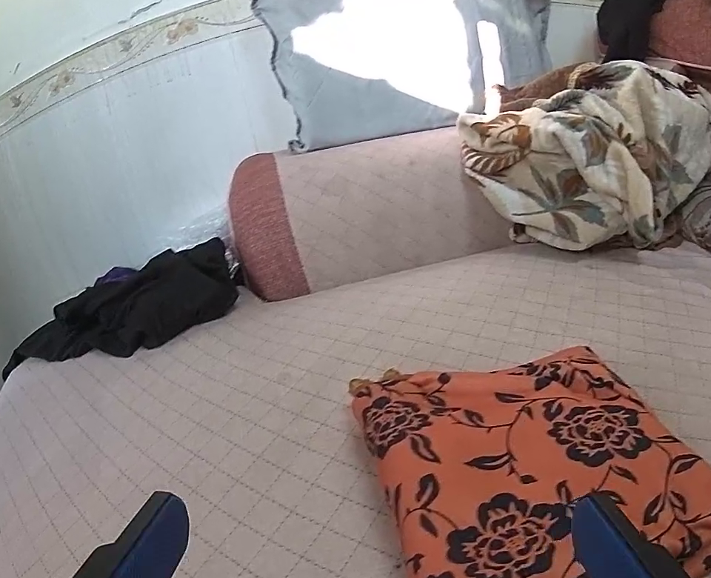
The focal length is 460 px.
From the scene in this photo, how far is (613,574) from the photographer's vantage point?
0.239 feet

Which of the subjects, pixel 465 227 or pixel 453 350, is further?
pixel 465 227

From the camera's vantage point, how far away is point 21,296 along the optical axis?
964mm

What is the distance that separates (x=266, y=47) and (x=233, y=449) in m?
0.801

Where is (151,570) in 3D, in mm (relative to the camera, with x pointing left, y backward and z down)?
(47, -80, 60)

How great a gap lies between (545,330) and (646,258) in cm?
29.6

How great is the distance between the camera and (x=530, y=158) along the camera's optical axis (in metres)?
0.705

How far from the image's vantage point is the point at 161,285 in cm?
67.9

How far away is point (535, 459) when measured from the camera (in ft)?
0.949

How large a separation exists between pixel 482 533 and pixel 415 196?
1.973ft

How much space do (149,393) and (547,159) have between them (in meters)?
0.697

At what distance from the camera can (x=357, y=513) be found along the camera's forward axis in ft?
1.105

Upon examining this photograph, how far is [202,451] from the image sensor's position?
0.433 meters

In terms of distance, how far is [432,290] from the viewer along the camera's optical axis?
66.4cm

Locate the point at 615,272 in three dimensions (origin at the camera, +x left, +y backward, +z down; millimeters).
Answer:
(-395, -621, -39)

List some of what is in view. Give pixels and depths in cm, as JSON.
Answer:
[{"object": "black garment", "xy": [142, 307], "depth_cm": 65.1}, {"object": "floral blanket", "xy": [594, 152], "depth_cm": 62.4}]

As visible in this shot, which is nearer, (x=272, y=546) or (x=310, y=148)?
(x=272, y=546)
